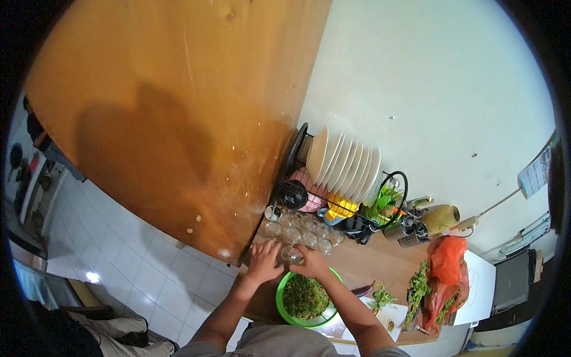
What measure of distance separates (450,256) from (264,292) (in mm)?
1136

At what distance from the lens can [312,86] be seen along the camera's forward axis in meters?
0.522

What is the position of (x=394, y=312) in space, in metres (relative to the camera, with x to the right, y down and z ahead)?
(0.561, 0.636, 0.637)

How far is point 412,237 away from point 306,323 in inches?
25.40

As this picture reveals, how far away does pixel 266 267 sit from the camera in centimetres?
52.5

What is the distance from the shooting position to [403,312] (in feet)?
2.082

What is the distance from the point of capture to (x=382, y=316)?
0.629m

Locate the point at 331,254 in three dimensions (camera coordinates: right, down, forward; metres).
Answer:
(0.206, 0.290, 0.742)

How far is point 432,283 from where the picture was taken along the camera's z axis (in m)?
0.661

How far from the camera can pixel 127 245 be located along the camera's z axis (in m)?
1.186

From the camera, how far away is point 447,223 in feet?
2.034

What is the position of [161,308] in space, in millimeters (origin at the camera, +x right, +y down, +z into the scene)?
(-1011, 996, 999)

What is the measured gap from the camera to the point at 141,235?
1.360 metres

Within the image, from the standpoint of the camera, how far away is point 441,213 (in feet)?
2.148
